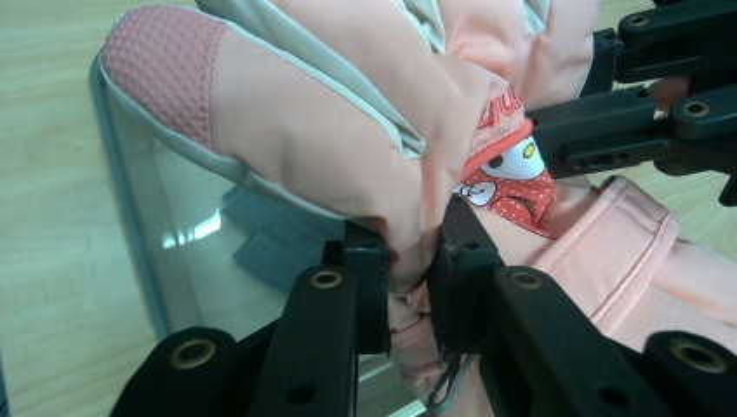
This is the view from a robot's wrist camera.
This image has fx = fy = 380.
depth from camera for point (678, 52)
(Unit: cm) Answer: The depth is 12.1 cm.
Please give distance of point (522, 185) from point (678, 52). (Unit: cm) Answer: Roughly 7.8 cm.
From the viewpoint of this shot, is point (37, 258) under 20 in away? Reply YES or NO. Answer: YES
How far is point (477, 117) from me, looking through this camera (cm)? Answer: Depth: 8.1 cm.
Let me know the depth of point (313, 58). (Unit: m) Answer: About 0.071 m from the camera.
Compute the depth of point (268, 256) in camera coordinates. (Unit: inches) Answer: I'd say 10.9 in.
